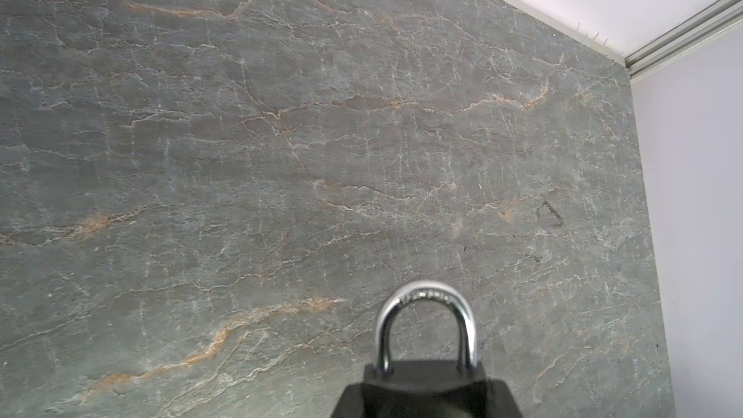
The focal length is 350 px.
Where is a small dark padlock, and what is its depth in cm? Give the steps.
Position in the image: (423, 398)
Opposite edges: (363, 386), (486, 386)
Size in the image = 486 - 363 = 123 px
Physical size ≈ 3.0 cm
Depth = focal length * physical size / size in the image = 350 * 3.0 / 123 = 8.5 cm
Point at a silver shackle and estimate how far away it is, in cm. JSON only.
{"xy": [416, 291], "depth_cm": 8.7}
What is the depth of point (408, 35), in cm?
40.9
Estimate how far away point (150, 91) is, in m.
0.274
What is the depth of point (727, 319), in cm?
48.7
